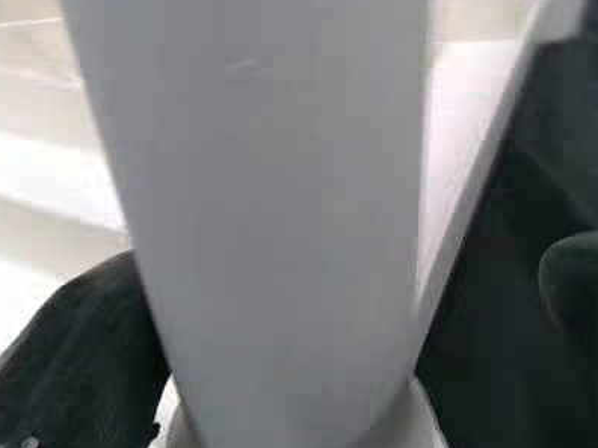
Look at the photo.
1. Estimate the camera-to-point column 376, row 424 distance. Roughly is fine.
74 millimeters.
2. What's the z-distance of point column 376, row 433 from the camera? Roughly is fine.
74 millimeters.
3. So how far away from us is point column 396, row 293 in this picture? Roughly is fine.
67 millimeters.
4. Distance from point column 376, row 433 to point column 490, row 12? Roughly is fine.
264 millimeters.
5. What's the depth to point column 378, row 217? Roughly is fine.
60 millimeters.
